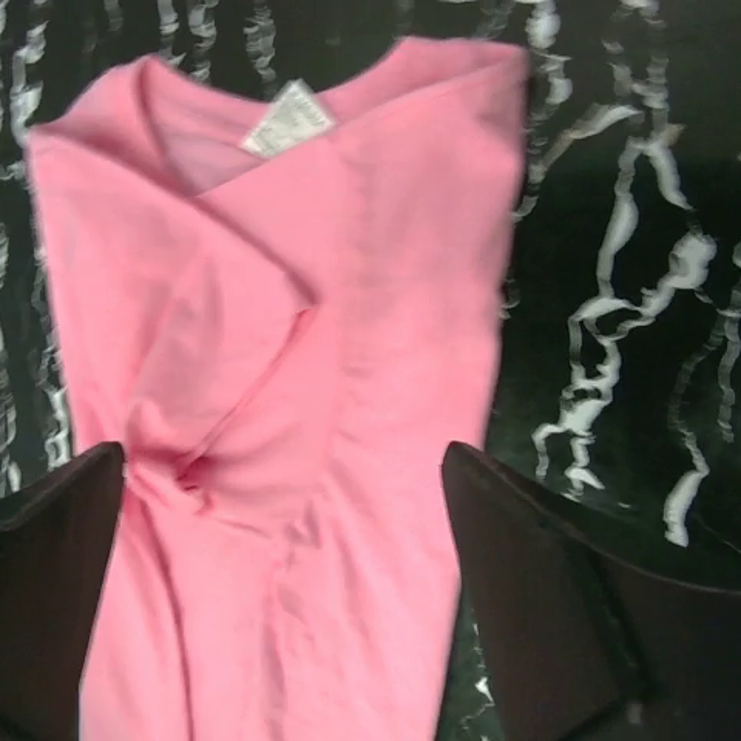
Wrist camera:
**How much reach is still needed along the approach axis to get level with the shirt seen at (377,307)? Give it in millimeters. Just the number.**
124

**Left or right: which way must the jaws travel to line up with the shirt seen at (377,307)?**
right

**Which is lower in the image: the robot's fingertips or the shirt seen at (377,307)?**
the robot's fingertips

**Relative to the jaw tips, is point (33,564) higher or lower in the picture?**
lower

